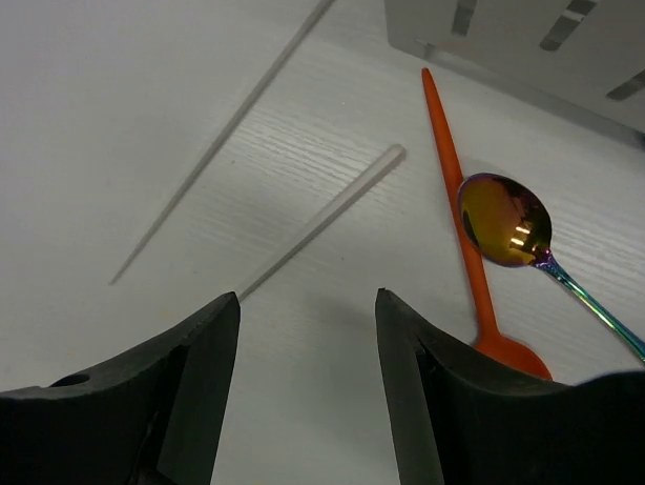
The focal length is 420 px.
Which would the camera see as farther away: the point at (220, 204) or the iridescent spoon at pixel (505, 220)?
The more distant is the point at (220, 204).
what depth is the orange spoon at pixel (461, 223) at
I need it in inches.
7.4 in from the camera.
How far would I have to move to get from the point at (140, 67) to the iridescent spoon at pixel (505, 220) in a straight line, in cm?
Straight line: 20.9 cm.
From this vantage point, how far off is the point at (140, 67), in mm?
Estimated at 232 mm.
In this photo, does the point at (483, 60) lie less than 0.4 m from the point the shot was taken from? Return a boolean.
True
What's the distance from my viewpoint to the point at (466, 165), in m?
It's 0.199 m away.
